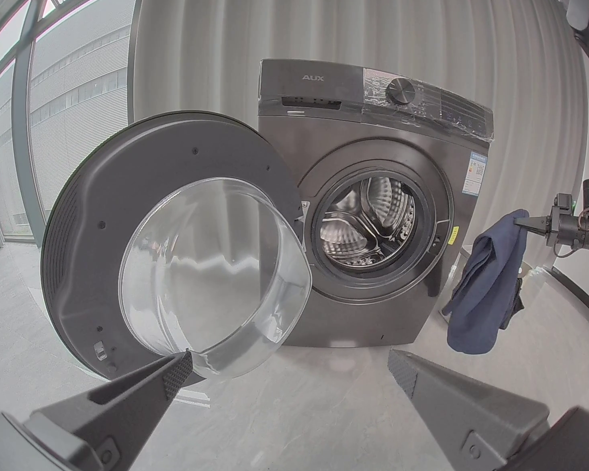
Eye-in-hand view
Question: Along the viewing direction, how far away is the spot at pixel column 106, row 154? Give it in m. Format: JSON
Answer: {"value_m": 0.15}

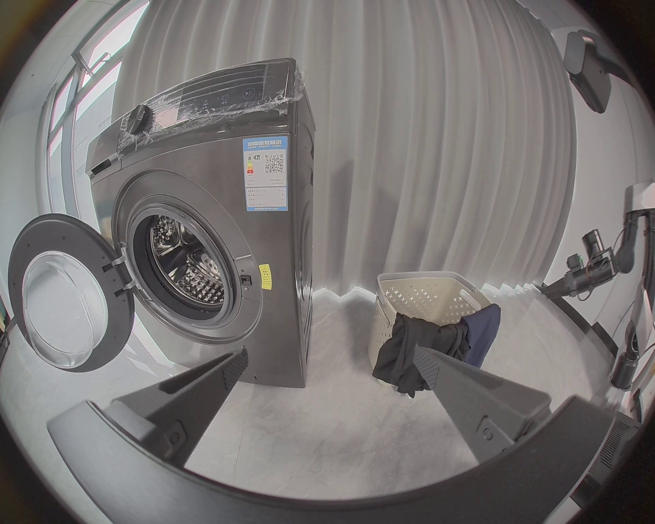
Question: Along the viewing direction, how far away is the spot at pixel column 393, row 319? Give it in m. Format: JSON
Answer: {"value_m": 0.43}

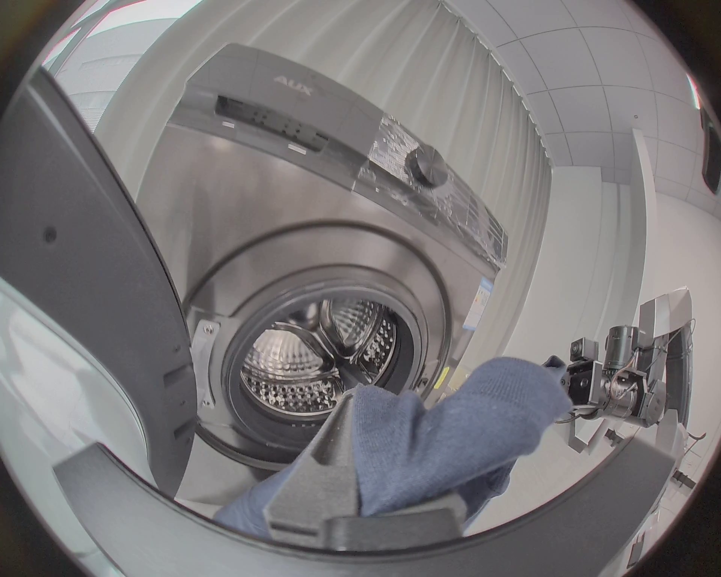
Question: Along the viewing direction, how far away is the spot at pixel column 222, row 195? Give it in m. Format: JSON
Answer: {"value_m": 0.15}

